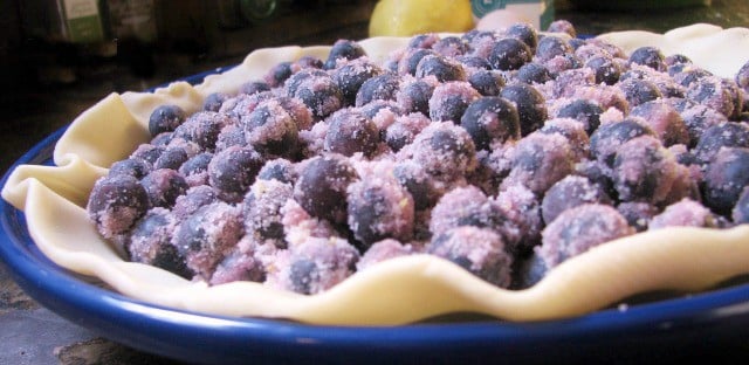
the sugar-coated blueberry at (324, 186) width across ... 0.013 m
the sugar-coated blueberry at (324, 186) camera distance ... 0.219 m
